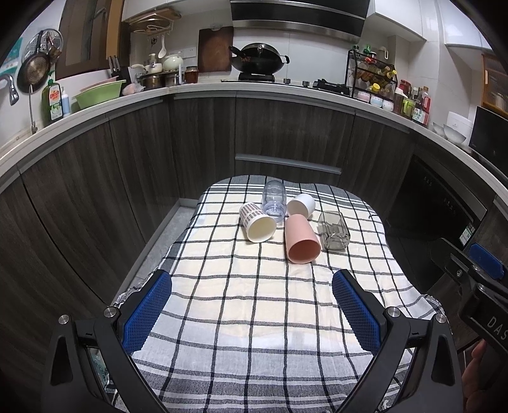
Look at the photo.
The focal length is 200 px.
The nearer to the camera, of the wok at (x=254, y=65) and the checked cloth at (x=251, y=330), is the checked cloth.
